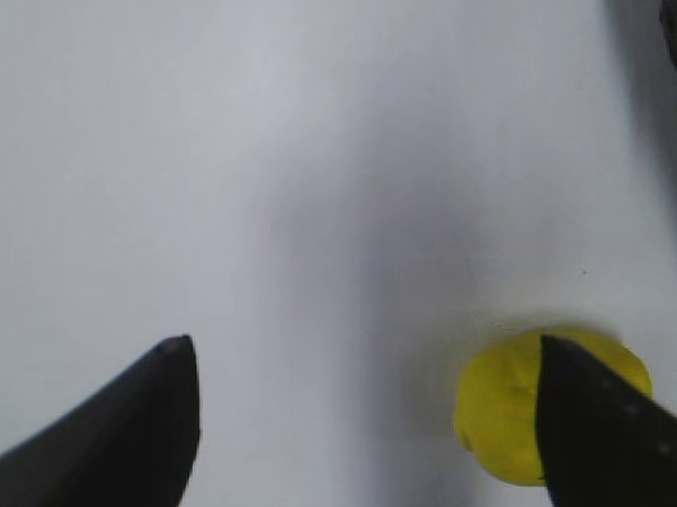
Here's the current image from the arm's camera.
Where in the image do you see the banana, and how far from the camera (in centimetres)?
I can't tell, because I don't see any banana.
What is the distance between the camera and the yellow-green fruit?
26.4 cm.
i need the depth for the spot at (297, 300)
31.5 cm.
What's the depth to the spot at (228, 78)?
29.3 cm.
